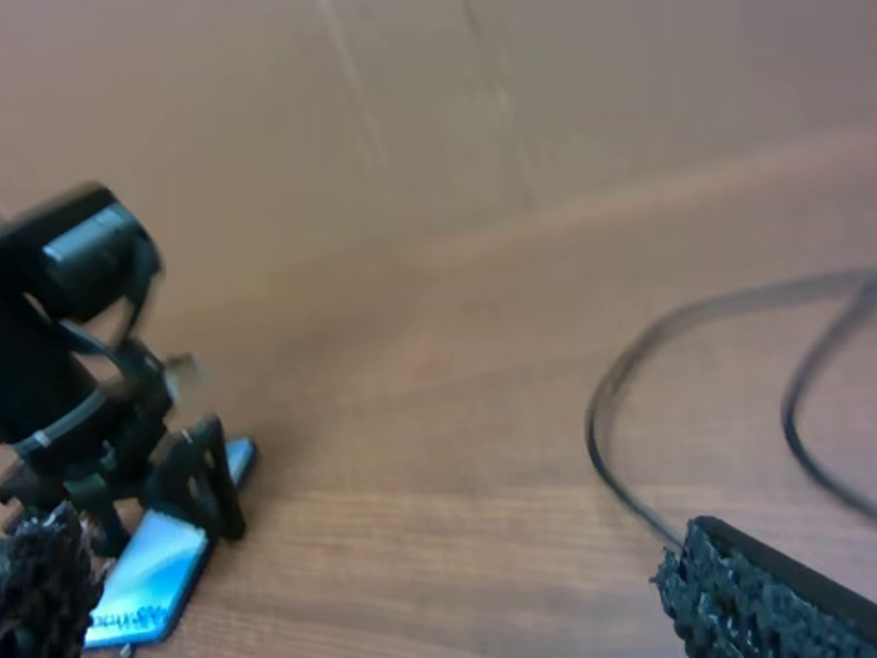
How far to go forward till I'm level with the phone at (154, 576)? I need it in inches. 7.9 in in the pointing direction.
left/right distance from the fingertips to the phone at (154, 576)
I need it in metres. Estimate: 0.154 m to the left.
